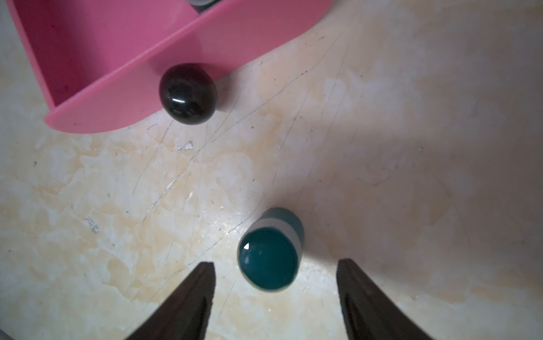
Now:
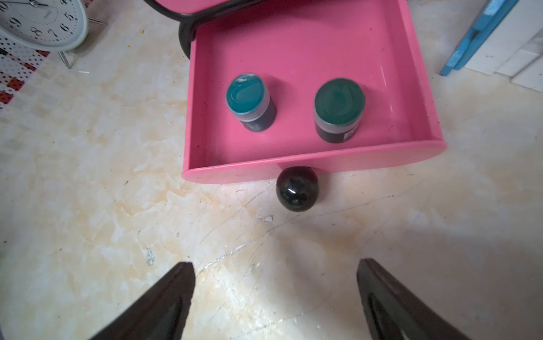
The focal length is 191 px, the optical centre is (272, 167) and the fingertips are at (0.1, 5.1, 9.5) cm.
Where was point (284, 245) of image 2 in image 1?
[211, 167]
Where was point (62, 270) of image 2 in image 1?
[21, 266]
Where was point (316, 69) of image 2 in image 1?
out of view
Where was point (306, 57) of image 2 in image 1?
out of view
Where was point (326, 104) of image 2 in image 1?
out of view
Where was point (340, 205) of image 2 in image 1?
[255, 103]
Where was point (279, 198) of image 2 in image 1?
[171, 115]
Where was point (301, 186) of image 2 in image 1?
[188, 91]
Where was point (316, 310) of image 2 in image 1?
[254, 213]
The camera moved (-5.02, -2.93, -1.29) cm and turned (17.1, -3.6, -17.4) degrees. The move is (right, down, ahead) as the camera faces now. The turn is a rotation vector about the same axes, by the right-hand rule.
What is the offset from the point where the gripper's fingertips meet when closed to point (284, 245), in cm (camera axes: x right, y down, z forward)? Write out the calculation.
In image 1: (211, 167)
Lens distortion: small
Without the rotation = (211, 167) rotated by (-17.1, 3.6, 17.4) degrees = (216, 207)
Shift in x = 216 - 284 = -68 px
Pixels from centre = 216 - 272 = -56 px
Depth = (focal length * move right - pixels from centre * move ahead) / shift = (191 * (-5.02) - (-56) * (-1.29)) / (-68) = (-958.82 - 72.24) / (-68) = -1031.06 / (-68) = 15.2 cm
Right of the camera ≈ 0.9 cm
Down from the camera ≈ 5.8 cm
From the fingertips = (right, down, depth) - fingertips = (0.9, 5.8, 15.2) - (0.1, 5.1, 9.5) = (0.8, 0.7, 5.7) cm
If I closed now, would that point be between the fingertips? no
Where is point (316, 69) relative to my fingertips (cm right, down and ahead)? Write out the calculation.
In image 1: out of view, so can't triangulate
Estimated depth ≈ 17.5 cm
Right of the camera ≈ 4.0 cm
Down from the camera ≈ -8.3 cm
From the fingertips = (right, down, depth) - fingertips = (4.0, -8.3, 17.5) - (0.1, 5.1, 9.5) = (3.9, -13.4, 8.0) cm
If I closed now, would that point be between the fingertips? no
